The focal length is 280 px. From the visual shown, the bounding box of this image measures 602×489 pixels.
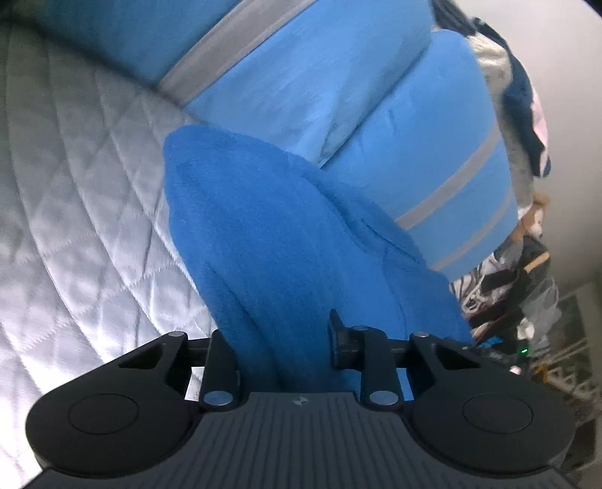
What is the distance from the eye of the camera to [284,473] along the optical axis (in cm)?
3.7

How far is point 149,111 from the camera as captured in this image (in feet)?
0.770

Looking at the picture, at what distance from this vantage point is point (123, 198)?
7.65 inches

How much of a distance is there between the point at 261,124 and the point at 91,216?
0.189 m

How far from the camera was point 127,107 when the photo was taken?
215mm

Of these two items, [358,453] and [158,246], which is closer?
[358,453]

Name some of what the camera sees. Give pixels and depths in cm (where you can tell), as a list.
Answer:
- fuzzy blue cloth (263, 241)
- white bed (75, 226): 15.3 cm
- blue pillows (339, 75): 26.7 cm

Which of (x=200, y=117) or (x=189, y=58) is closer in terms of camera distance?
(x=189, y=58)

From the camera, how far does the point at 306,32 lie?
0.686 ft

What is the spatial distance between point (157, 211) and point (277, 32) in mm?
195

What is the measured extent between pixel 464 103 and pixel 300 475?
43.7 centimetres

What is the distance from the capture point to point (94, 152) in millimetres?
179

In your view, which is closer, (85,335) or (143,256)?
(85,335)

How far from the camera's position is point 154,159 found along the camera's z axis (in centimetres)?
23.2

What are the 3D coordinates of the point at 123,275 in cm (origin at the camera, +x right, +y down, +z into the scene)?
(-13.1, 2.4, 17.3)

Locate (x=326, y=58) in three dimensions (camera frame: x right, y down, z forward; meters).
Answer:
(0.025, -0.190, 0.240)

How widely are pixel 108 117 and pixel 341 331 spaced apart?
26.7cm

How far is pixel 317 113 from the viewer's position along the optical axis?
0.961 ft
